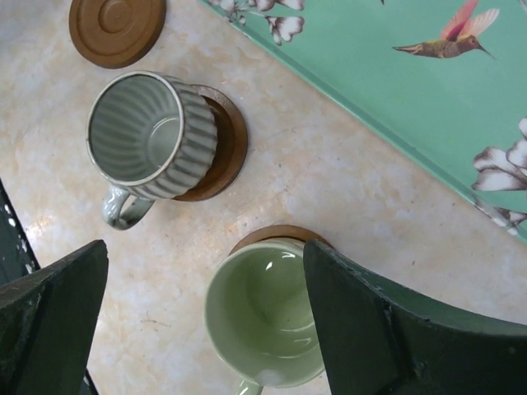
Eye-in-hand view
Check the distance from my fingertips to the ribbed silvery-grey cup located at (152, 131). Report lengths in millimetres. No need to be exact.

About 212 millimetres.

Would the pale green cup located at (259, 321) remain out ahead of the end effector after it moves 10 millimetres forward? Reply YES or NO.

YES.

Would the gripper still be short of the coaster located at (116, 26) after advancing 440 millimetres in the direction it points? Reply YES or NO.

NO.

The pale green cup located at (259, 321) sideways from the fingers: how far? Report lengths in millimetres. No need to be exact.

41 millimetres right.

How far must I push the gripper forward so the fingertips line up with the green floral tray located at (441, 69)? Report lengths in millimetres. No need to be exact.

About 173 millimetres.

